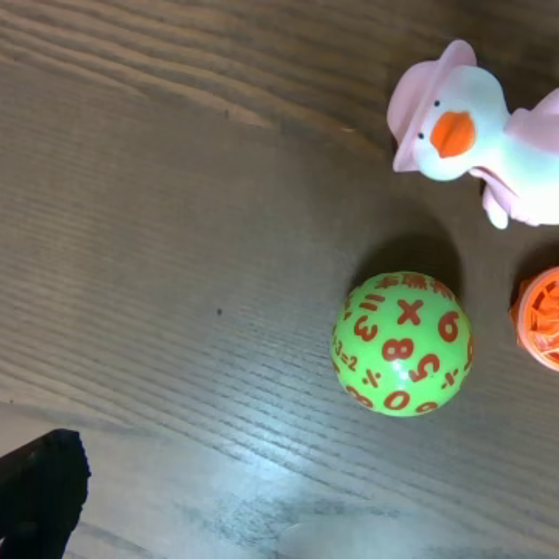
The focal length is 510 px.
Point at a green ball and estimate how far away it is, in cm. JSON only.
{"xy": [402, 340], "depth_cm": 20.5}
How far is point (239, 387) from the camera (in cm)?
27.9
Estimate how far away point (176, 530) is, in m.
0.286
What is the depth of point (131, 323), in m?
0.283
